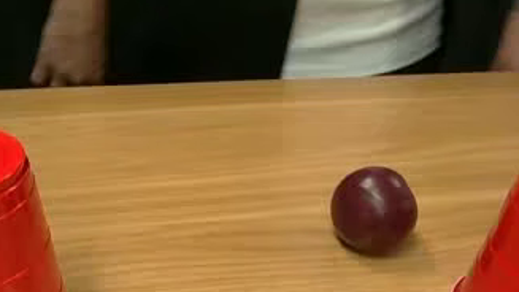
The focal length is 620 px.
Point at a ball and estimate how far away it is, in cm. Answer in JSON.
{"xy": [375, 208], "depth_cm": 36.3}
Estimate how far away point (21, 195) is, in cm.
24.5
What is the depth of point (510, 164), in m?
0.488
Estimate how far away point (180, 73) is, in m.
0.674
